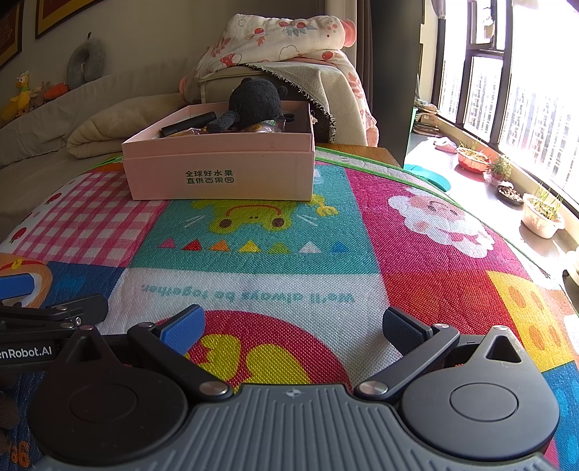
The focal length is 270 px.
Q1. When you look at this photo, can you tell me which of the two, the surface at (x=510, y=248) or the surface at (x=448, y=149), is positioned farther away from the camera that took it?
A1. The surface at (x=448, y=149) is further away.

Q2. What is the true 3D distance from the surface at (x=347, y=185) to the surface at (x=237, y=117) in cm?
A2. It's about 15.8 cm.

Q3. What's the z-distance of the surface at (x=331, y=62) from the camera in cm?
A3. 45.0 cm.

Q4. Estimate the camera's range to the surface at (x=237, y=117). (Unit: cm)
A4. Somewhere near 30.9 cm.

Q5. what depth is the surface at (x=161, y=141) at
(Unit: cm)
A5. It's about 22.9 cm away.

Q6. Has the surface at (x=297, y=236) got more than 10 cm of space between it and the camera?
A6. Yes.

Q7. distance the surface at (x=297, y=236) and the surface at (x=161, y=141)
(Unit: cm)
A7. About 15.9 cm.

